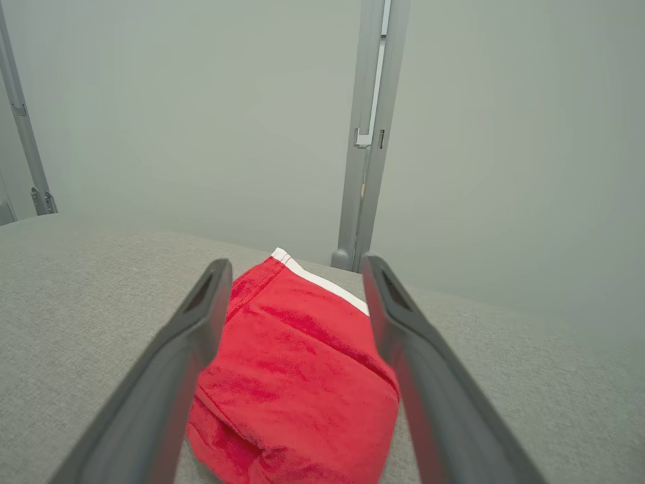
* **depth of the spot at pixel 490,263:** 0.681 m
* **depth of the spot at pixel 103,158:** 0.854 m
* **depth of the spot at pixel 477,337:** 0.335 m
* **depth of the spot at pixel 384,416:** 0.203 m
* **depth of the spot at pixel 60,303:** 0.308 m
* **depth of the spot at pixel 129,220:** 0.918 m
